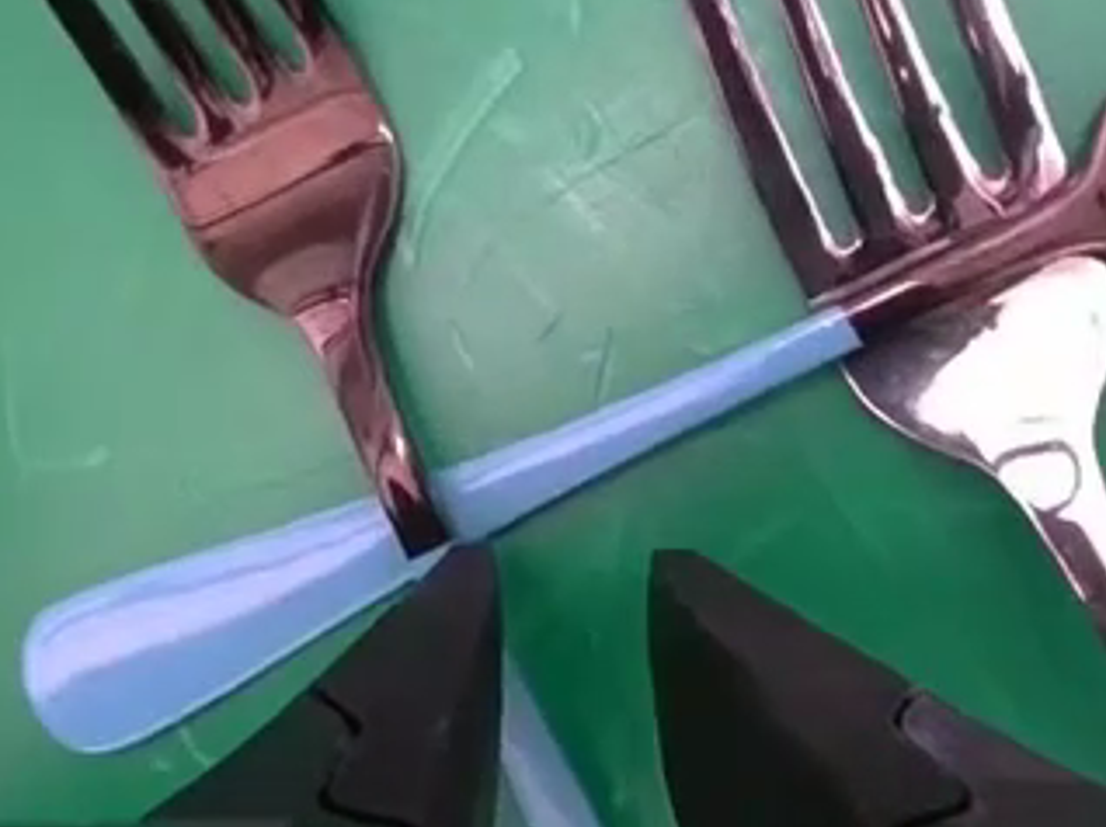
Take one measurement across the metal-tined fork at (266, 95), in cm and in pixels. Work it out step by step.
True size ≈ 2.2 cm
Endpoints: (157, 166), (345, 46)
Size in the image = √((345 - 157)² + (166 - 46)²) = 223 px
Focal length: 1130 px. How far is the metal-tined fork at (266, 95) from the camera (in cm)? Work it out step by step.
Depth = focal length · true size / size in the image = 1130 · 2.2 / 223 = 11.1 cm
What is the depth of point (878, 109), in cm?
9.8
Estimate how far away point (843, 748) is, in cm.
6.7
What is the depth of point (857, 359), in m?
0.100
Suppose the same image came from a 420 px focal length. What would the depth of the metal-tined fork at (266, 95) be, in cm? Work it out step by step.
Depth = focal length · true size / size in the image = 420 · 2.2 / 223 = 4.1 cm
